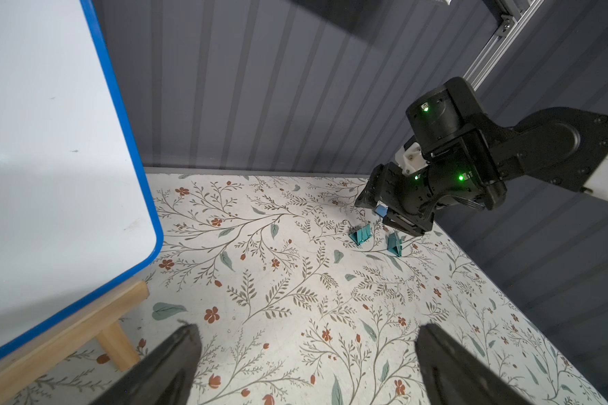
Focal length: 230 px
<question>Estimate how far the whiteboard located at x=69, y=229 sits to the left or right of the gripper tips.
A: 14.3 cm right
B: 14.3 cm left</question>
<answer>B: 14.3 cm left</answer>
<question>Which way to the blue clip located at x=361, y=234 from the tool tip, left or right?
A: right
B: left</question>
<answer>A: right</answer>
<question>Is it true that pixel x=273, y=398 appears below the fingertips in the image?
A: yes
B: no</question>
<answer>A: yes</answer>
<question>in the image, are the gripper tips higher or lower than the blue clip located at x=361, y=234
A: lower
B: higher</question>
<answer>A: lower</answer>
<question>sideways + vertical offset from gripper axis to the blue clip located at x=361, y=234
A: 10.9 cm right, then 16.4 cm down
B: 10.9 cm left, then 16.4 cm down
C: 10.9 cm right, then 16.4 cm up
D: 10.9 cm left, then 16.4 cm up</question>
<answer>A: 10.9 cm right, then 16.4 cm down</answer>
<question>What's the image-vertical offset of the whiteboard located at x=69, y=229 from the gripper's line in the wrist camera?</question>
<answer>1.3 cm up</answer>
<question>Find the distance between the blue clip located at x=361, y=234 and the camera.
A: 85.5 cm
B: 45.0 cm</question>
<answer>B: 45.0 cm</answer>
